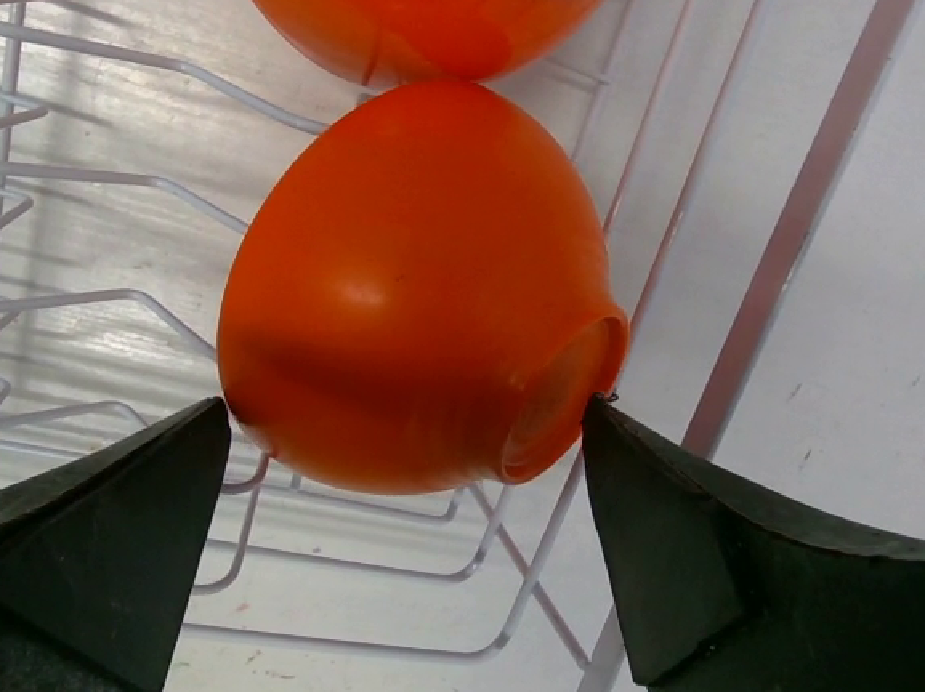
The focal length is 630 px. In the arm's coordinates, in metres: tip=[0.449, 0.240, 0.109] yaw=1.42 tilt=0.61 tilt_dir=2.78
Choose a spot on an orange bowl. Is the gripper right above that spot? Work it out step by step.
Orange bowl: pixel (424, 329)
Going straight down, the gripper lands at: (402, 416)
Offset right in the picture ≈ 0.002 m
Offset up in the picture ≈ 0.028 m
Picture right, in the arm's axes = (cos(yaw), sin(yaw)) = (cos(1.42), sin(1.42)) = (0.150, 0.989)
Picture up, in the arm's axes = (-sin(yaw), cos(yaw)) = (-0.989, 0.150)
Move = offset right × picture right + offset up × picture up = 0.002 × (0.150, 0.989) + 0.028 × (-0.989, 0.150) = (-0.027, 0.006) m
Goal = tip + move = (0.449, 0.240) + (-0.027, 0.006) = (0.422, 0.246) m
Length of the move = √((-0.027)² + 0.006²) = 0.028 m
Lined up (within 0.02 m)? 0.028 ≥ 0.02, so no
